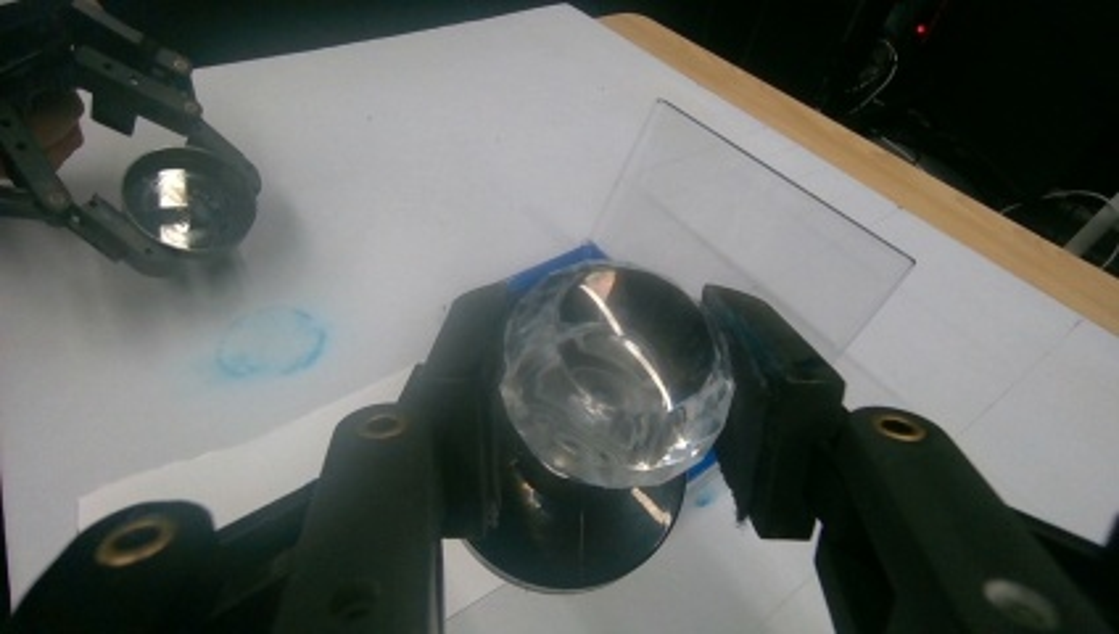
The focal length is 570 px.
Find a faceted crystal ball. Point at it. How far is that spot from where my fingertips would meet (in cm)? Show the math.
Where the fingertips would meet: at (603, 361), depth ≈ 11.2 cm
Faceted crystal ball: at (616, 379), depth ≈ 8.5 cm
Forward = object depth − fingertip depth = 8.5 − 11.2 = -2.7 cm
Right of the fingertips ≈ 0.0 cm
Down from the fingertips ≈ 0.1 cm
Straight-line distance = √(forward² + right² + down²) = √((-2.7)² + 0.0² + 0.1²) = 2.7 cm
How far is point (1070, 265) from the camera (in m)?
0.394
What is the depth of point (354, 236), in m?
0.327
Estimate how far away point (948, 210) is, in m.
0.427
